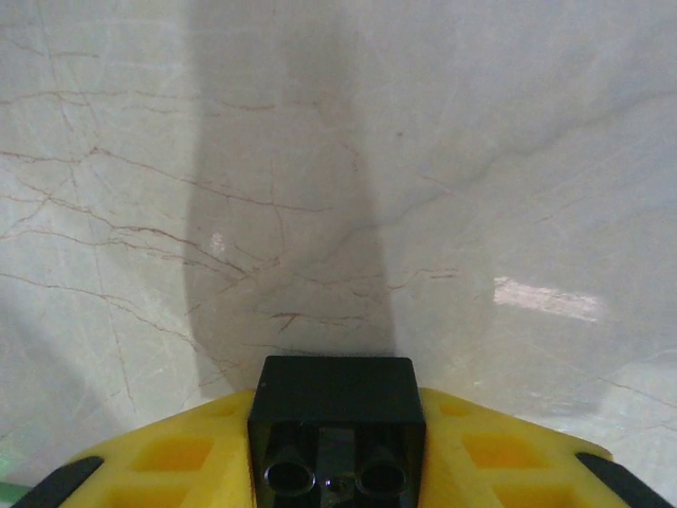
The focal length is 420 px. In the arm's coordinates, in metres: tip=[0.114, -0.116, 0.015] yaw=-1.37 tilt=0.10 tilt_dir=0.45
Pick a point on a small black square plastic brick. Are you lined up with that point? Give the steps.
Small black square plastic brick: at (336, 397)
Where the gripper would land: (335, 412)
Gap right in the image ≈ 0.001 m
Gap up in the image ≈ 0.013 m
Image right, in the arm's axes = (cos(yaw), sin(yaw)) = (cos(-1.37), sin(-1.37)) = (0.199, -0.980)
Image up, in the arm's axes = (-sin(yaw), cos(yaw)) = (0.980, 0.199)
Move = gap right * image right + gap up * image up = 0.001 * (0.199, -0.980) + 0.013 * (0.980, 0.199) = (0.013, 0.002) m
Target = tip + move = (0.114, -0.116) + (0.013, 0.002) = (0.127, -0.114) m
Distance to move = sqrt(0.013^2 + 0.002^2) = 0.013 m
Lined up (within 0.02 m)? 0.013 < 0.02, so yes
